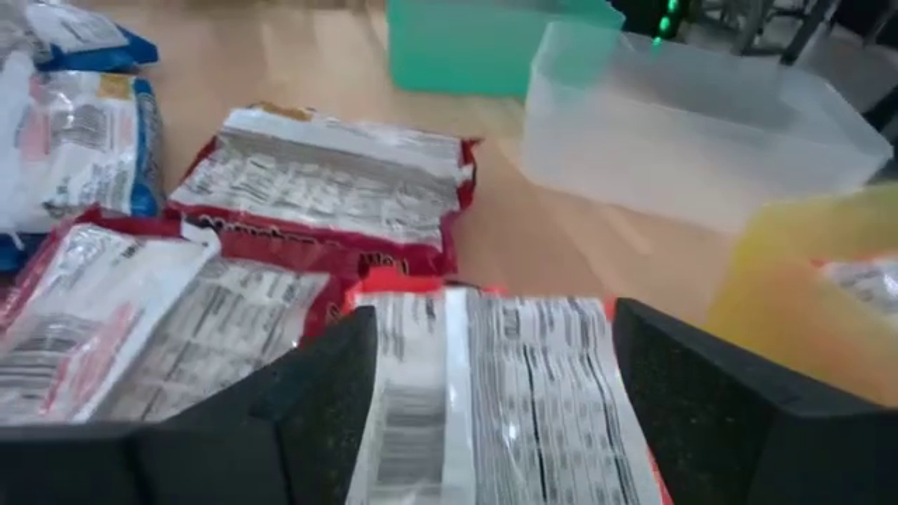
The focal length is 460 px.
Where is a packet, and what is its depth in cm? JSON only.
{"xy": [306, 177], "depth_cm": 21.9}
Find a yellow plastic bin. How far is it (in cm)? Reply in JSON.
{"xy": [783, 313], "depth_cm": 16.8}
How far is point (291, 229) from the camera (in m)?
0.192
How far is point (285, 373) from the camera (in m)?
0.071
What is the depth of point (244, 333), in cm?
15.6
